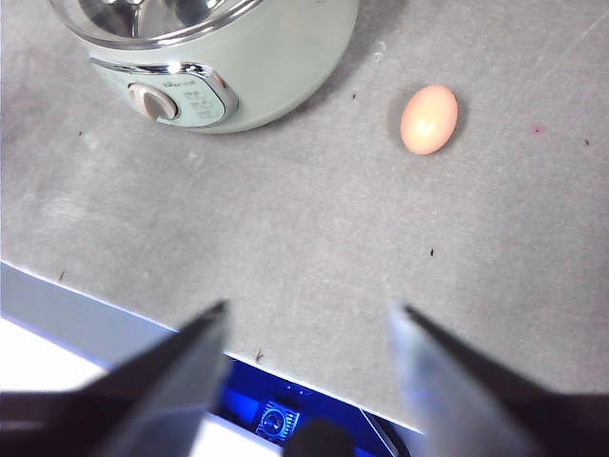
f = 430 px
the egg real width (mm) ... 42
